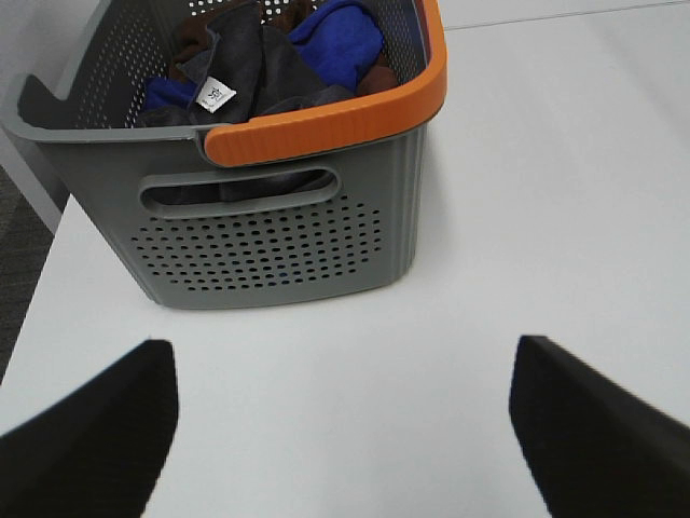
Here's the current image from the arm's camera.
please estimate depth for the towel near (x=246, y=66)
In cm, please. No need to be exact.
47 cm
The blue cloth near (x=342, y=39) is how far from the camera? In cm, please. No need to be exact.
53 cm
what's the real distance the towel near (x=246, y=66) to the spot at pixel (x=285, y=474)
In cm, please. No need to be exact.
33 cm
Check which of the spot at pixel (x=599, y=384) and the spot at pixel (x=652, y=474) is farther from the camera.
The spot at pixel (x=599, y=384)
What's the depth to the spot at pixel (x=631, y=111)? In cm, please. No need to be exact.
56 cm
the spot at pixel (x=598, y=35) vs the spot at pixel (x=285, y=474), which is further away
The spot at pixel (x=598, y=35)
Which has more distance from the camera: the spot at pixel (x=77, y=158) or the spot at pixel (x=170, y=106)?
The spot at pixel (x=170, y=106)
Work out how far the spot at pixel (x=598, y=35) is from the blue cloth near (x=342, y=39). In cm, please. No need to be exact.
35 cm
